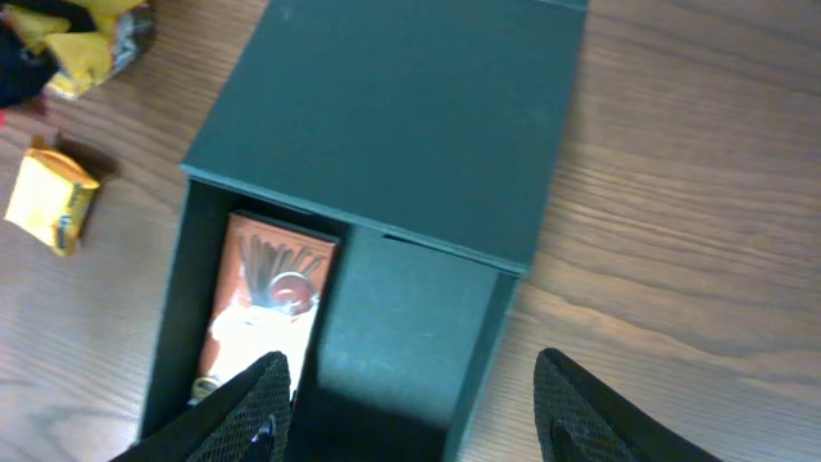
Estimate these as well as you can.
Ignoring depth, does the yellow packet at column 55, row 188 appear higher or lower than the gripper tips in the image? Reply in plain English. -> In the image, the yellow packet at column 55, row 188 appears higher than the gripper tips.
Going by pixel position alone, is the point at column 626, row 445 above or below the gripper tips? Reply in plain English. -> In the picture, the point at column 626, row 445 is below the gripper tips.
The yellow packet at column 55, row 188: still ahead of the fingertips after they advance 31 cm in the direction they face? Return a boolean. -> false
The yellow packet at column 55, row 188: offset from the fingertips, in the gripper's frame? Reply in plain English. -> Move 26.3 cm left, 2.9 cm down and 21.8 cm forward.
